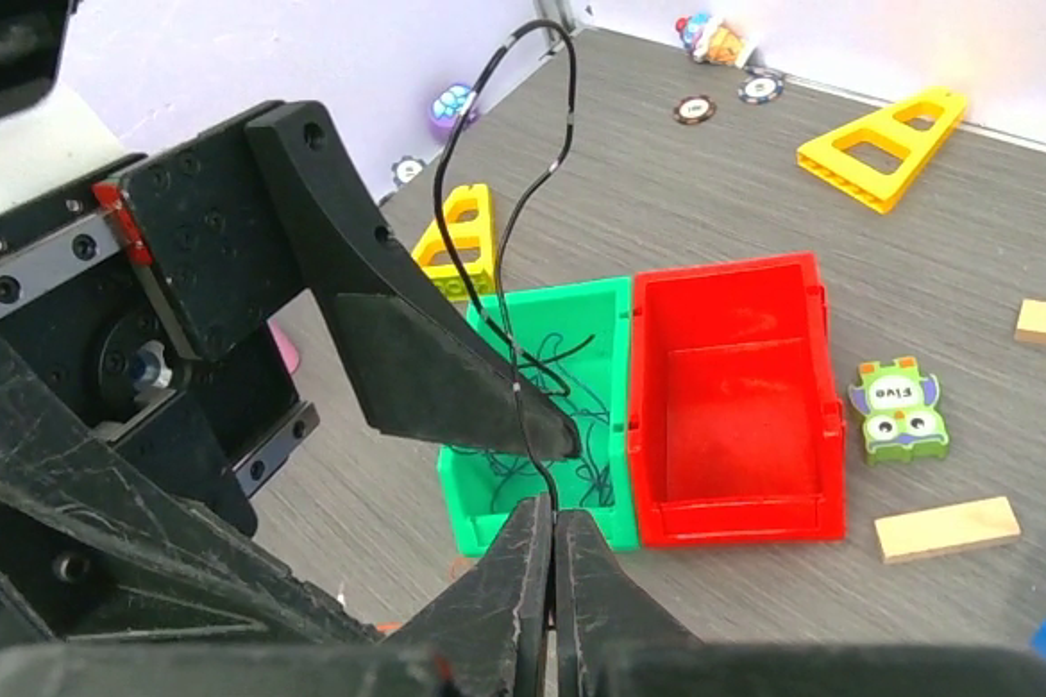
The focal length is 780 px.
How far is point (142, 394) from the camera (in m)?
0.189
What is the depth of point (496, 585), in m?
0.100
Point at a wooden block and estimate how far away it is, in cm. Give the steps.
Pixel: (971, 526)
Edge pixels: (878, 542), (1015, 517)
Apparent span = √((1015 - 878)² + (542 - 517)²) = 139 px
Real span ≈ 7.7 cm
Depth = focal length × real span / apparent span = 780 × 7.7 / 139 = 43.2 cm
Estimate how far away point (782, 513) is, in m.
0.451
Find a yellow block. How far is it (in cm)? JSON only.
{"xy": [887, 129], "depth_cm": 62.8}
